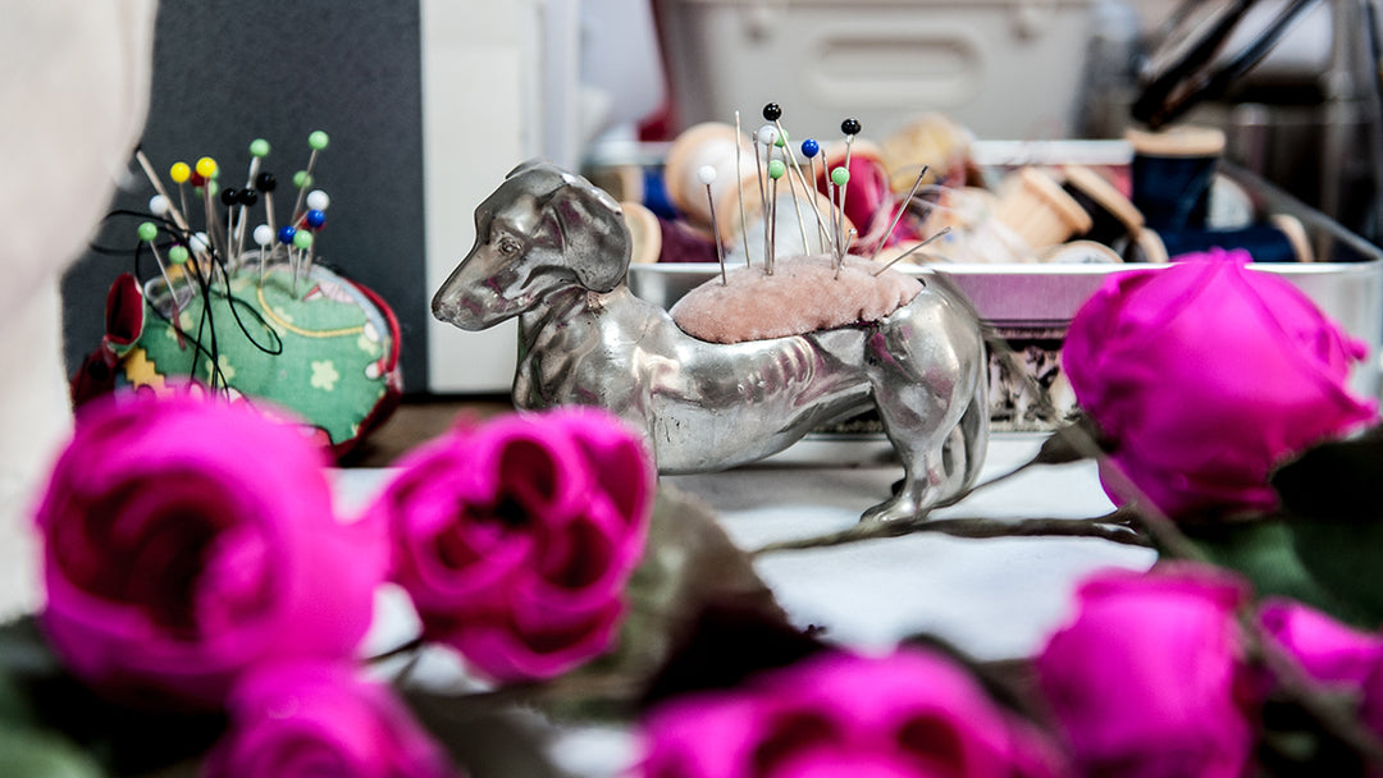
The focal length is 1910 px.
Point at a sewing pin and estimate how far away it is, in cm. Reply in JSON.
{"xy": [740, 187], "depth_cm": 37.3}
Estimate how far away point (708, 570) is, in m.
0.21
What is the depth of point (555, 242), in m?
0.32
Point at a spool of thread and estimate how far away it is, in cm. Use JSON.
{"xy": [1249, 239], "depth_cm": 45.2}
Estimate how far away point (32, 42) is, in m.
0.23
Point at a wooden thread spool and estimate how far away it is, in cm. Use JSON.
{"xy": [725, 183], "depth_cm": 46.6}
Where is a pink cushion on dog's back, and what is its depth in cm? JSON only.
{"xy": [792, 300], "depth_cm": 33.7}
